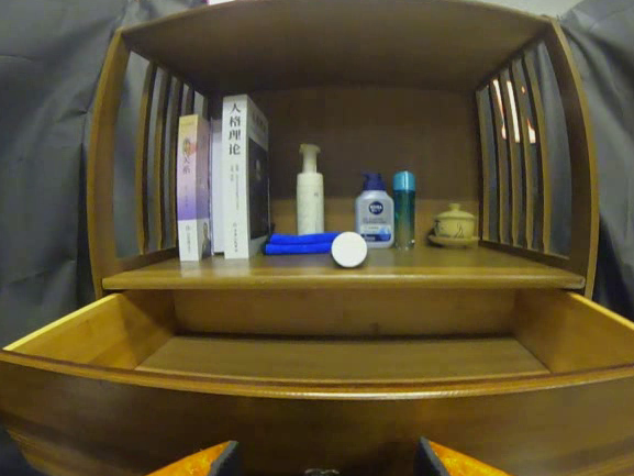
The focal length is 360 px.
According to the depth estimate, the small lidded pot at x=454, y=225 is 22 in from the camera.
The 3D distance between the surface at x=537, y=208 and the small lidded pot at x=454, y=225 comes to 6 in.
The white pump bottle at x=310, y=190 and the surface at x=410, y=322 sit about 11 in from each other.
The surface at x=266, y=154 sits 25 in from the camera.
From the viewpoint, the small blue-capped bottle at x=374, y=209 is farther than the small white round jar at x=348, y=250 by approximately 8 in.
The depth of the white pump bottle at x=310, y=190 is 23 in.
